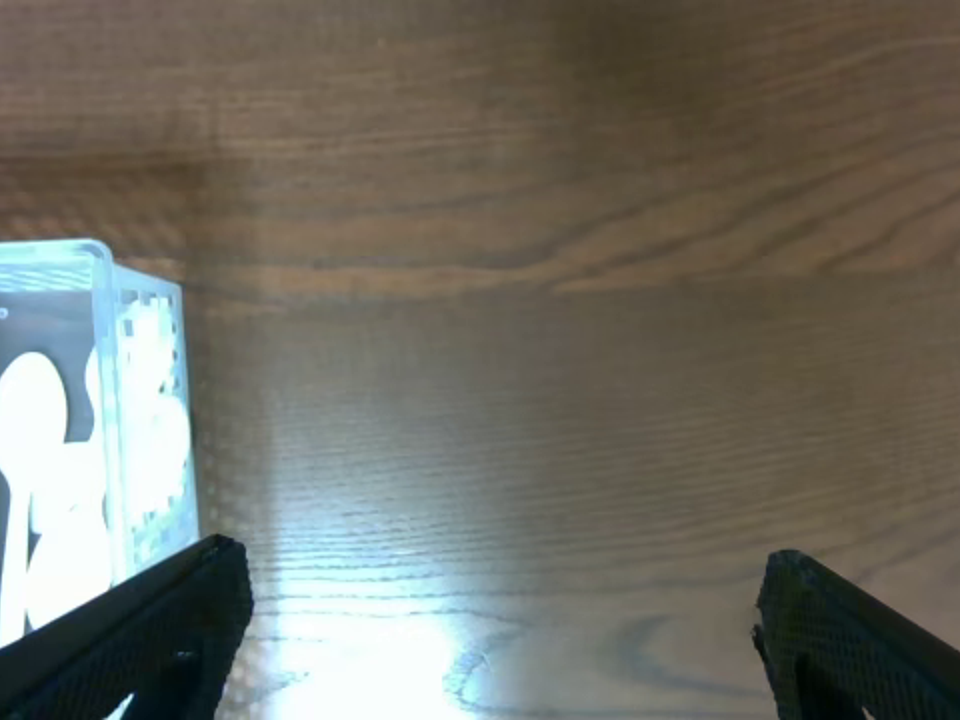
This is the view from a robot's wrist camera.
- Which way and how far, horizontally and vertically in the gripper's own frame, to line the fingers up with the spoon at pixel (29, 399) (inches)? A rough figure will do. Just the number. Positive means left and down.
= (+9, +3)
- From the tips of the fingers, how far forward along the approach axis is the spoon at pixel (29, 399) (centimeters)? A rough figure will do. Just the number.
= 21
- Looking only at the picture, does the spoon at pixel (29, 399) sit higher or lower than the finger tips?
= higher
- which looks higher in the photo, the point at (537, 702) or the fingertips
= the fingertips
